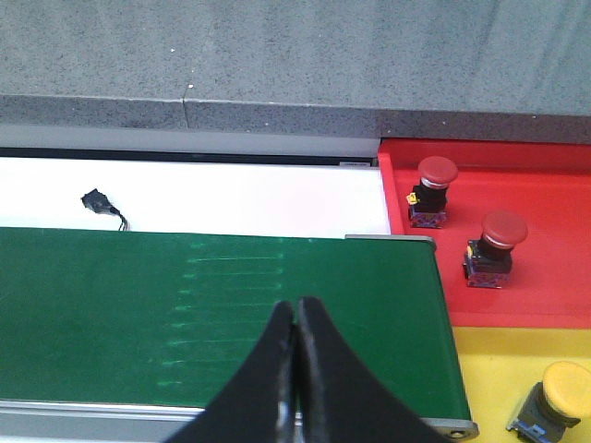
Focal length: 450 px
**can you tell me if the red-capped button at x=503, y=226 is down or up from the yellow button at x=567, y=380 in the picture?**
up

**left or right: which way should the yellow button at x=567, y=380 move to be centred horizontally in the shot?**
left

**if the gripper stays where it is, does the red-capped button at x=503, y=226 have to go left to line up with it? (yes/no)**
Yes.

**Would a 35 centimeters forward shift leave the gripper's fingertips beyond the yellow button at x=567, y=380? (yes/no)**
Yes.

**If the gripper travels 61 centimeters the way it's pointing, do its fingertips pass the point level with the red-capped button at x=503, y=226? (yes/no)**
Yes.

